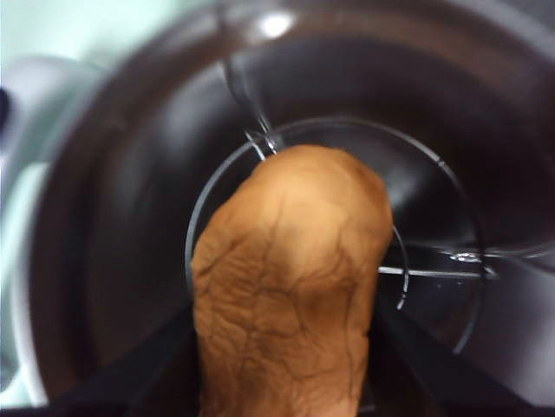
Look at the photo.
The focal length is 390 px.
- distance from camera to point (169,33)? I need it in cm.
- 12.9 centimeters
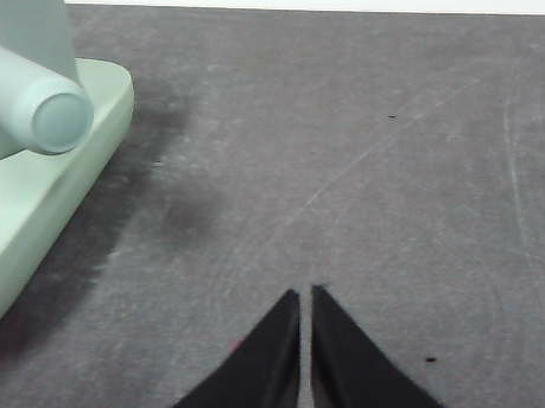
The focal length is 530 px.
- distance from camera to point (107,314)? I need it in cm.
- 27.4 centimeters
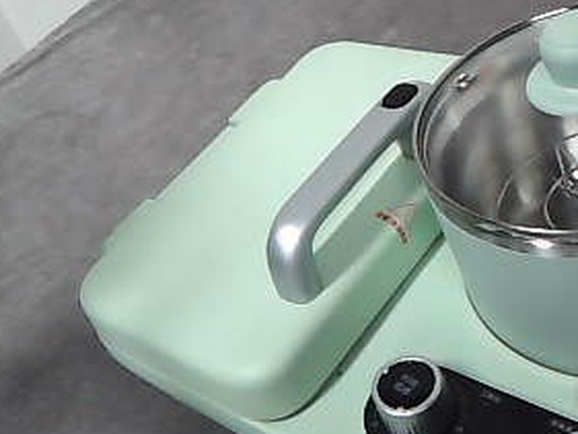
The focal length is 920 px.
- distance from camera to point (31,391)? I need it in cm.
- 61.1 centimeters
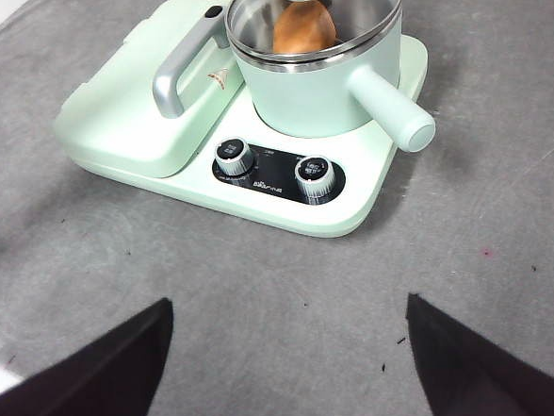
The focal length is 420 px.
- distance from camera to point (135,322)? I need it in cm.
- 10.6 centimeters
